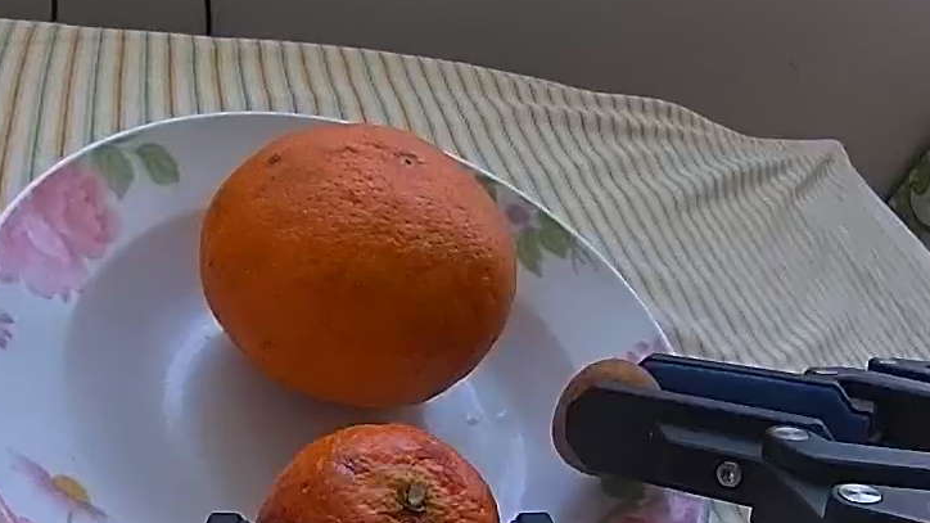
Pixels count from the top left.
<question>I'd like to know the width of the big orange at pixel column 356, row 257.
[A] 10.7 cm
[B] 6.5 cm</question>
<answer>[B]</answer>
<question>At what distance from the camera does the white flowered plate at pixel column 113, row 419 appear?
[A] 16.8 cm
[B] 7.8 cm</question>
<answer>[A]</answer>
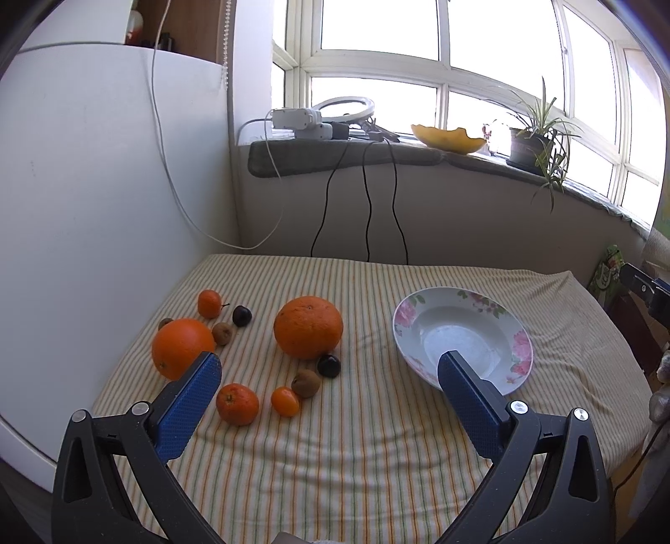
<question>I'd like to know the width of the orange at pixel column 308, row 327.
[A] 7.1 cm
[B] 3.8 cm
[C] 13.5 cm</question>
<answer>[A]</answer>
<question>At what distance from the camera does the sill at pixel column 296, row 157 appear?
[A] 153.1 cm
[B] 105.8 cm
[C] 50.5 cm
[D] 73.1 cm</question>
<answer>[C]</answer>
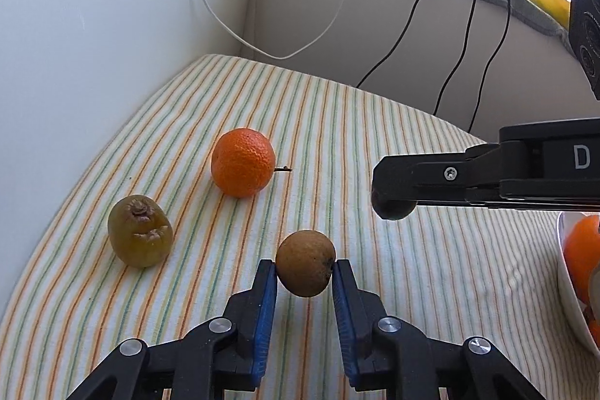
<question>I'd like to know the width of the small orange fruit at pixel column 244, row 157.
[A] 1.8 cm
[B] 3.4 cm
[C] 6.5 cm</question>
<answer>[B]</answer>
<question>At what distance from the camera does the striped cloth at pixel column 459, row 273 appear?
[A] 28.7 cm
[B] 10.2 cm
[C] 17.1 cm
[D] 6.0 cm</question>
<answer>[C]</answer>
